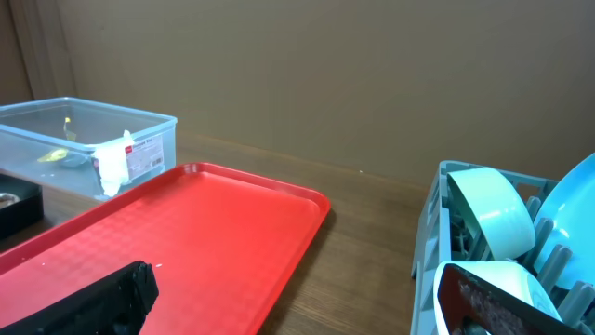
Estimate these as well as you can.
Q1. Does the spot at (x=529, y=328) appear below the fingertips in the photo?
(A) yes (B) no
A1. A

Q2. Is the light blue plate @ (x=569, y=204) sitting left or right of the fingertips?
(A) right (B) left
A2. A

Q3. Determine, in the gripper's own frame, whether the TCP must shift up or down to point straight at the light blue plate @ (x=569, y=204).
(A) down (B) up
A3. A

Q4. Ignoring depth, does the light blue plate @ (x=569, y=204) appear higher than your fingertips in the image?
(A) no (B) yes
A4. B

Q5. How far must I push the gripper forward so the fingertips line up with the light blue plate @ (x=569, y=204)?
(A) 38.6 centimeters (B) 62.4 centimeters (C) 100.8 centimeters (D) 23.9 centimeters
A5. D

